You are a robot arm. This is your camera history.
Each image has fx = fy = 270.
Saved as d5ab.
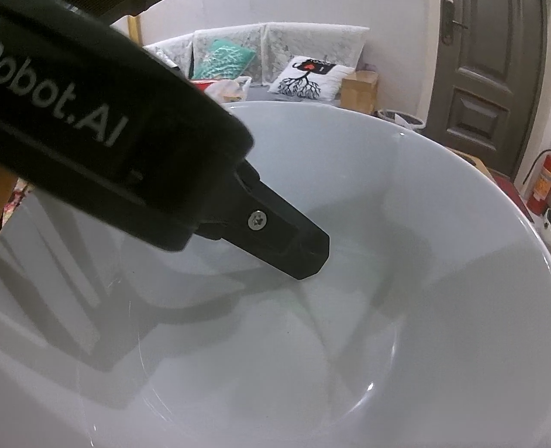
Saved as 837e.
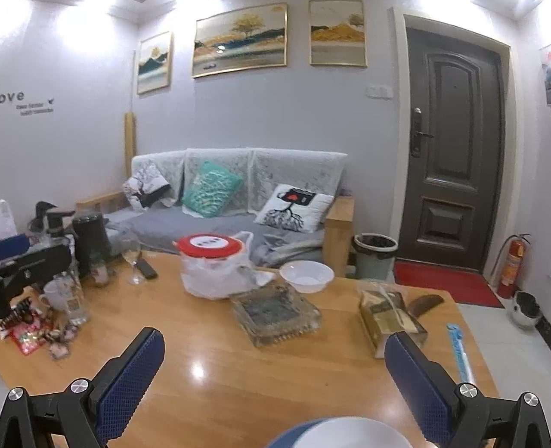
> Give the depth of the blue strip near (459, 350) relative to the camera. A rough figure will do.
0.4 meters
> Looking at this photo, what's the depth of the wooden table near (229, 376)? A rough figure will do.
0.4 meters
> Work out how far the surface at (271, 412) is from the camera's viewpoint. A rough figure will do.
0.3 meters
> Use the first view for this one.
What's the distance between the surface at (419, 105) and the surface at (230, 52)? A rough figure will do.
1.3 meters
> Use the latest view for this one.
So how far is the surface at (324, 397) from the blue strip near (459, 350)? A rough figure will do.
0.3 meters
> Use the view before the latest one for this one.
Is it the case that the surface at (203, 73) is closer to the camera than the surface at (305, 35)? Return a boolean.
False
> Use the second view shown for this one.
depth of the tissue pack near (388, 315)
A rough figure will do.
0.4 meters
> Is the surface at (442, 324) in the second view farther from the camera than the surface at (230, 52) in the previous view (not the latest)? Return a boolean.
False
